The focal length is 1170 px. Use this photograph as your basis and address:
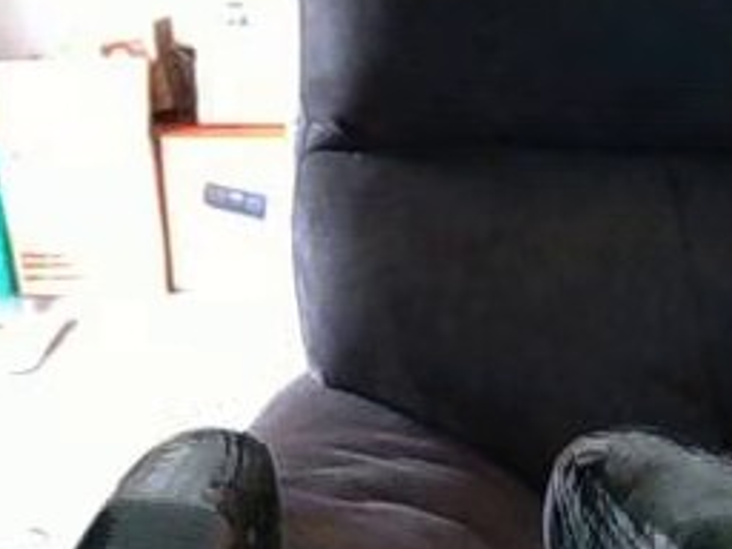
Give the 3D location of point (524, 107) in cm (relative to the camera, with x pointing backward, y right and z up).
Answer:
(-82.6, 11.2, 11.6)

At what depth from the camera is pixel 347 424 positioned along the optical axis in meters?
0.80

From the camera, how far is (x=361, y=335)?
2.727 feet

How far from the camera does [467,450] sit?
0.79m

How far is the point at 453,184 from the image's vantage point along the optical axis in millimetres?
829

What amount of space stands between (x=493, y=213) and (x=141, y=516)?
2.467ft

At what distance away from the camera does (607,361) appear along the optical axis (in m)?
0.79

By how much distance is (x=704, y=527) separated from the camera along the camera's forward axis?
7.2 cm

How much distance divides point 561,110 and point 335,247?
0.611 ft

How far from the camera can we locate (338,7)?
2.784 ft

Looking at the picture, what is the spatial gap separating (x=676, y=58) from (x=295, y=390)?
358 mm

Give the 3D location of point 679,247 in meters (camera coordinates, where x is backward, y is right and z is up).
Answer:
(-0.800, 0.215, 0.018)

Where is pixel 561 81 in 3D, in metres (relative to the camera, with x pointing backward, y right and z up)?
(-0.820, 0.136, 0.133)

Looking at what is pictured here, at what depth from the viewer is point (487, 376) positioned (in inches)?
31.25

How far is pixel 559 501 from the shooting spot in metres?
0.10
